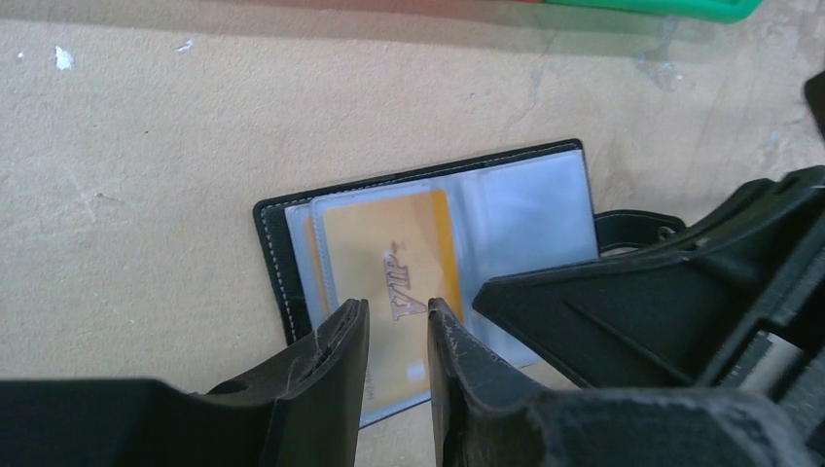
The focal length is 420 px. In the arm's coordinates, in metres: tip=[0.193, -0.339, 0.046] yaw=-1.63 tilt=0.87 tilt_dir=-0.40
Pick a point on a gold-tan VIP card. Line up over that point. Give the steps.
Gold-tan VIP card: pixel (390, 252)
Going straight down, the gripper lands at: (374, 295)
Gap right in the image ~ 0.007 m
Gap up in the image ~ 0.018 m
Image right, in the arm's axes = (cos(yaw), sin(yaw)) = (cos(-1.63), sin(-1.63)) = (-0.059, -0.998)
Image up, in the arm's axes = (-sin(yaw), cos(yaw)) = (0.998, -0.059)
Move = gap right * image right + gap up * image up = 0.007 * (-0.059, -0.998) + 0.018 * (0.998, -0.059) = (0.018, -0.008) m
New position = tip + move = (0.193, -0.339) + (0.018, -0.008) = (0.211, -0.347) m
Length of the move = sqrt(0.018**2 + (-0.008)**2) = 0.01970 m
Lined up before moving (within 0.02 m)? 0.01970 < 0.02, so yes
